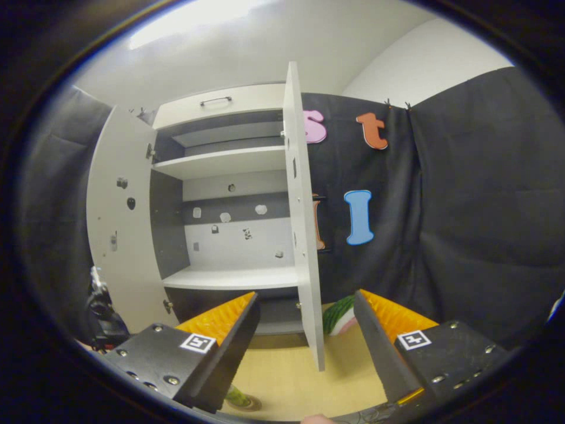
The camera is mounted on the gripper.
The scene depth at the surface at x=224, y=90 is 52.1 centimetres.
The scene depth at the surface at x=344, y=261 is 89.9 centimetres.
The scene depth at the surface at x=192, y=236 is 78.0 centimetres.
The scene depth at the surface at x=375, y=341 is 7.5 centimetres.
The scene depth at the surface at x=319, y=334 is 27.2 centimetres.
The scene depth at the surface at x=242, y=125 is 63.7 centimetres.
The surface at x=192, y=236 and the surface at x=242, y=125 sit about 56.8 centimetres from each other.
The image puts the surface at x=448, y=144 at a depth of 65.6 centimetres.
